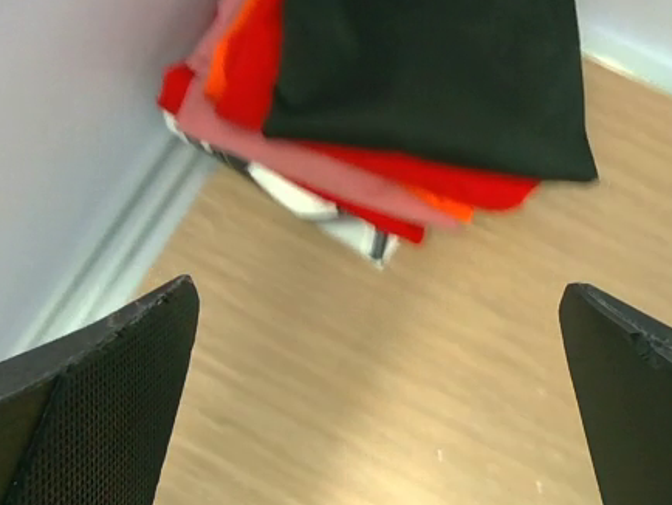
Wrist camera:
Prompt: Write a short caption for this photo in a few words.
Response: Stack of folded fabrics near a gripper

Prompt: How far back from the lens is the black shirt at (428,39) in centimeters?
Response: About 41.0 centimetres

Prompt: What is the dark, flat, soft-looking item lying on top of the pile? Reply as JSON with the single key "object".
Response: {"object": "folded black cloth"}

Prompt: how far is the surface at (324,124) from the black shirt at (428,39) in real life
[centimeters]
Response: About 9.8 centimetres

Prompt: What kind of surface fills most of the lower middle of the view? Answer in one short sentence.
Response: It is a light brown surface with a wood-grain look.

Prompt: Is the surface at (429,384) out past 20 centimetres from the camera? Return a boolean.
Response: True

